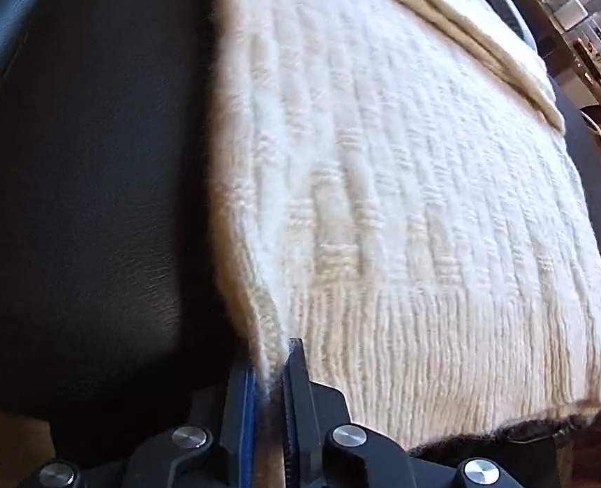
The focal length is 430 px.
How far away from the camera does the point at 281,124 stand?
15.9cm

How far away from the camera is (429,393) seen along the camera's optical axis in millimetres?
148

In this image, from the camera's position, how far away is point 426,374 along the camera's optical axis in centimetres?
14.9

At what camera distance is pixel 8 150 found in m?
0.126

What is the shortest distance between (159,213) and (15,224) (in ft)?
0.161

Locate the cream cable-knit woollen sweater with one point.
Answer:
[382, 168]

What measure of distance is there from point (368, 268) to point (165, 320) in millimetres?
71

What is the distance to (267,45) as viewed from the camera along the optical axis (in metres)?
0.175

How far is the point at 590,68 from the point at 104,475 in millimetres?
1601

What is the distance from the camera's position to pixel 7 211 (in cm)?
11.8

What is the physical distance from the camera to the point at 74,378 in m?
0.112

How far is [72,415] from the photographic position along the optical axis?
0.376ft

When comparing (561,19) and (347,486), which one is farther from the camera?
(561,19)

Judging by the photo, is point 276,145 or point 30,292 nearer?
point 30,292

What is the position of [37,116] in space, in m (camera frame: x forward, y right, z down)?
(0.134, -0.097, -0.048)

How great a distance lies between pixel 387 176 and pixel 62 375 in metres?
0.141

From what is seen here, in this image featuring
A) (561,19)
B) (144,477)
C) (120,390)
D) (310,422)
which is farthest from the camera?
(561,19)

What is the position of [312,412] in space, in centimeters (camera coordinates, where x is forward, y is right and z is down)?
(9.3, 0.3, 3.8)
